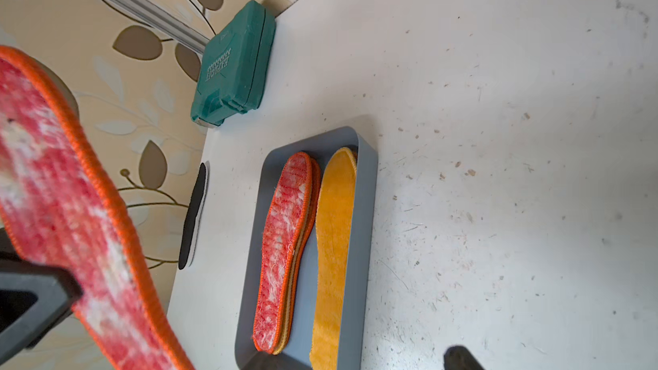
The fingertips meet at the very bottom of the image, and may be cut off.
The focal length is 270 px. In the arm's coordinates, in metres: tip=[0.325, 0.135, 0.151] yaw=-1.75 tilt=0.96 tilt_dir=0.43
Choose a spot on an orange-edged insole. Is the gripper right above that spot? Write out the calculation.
Orange-edged insole: at (59, 204)
Spot straight below the gripper: (479, 329)
Error right in the picture ≈ -0.122 m
Error up in the picture ≈ 0.060 m
Picture right, in the arm's axes = (cos(yaw), sin(yaw)) = (cos(-1.75), sin(-1.75)) = (-0.178, -0.984)
Picture up, in the arm's axes = (-sin(yaw), cos(yaw)) = (0.984, -0.178)
Move = error right × picture right + error up × picture up = -0.122 × (-0.178, -0.984) + 0.060 × (0.984, -0.178) = (0.081, 0.109) m
Goal = tip + move = (0.325, 0.135) + (0.081, 0.109) = (0.406, 0.244) m
Length of the move = √(0.081² + 0.109²) = 0.136 m
Lined up (within 0.02 m)? 0.136 ≥ 0.02, so no
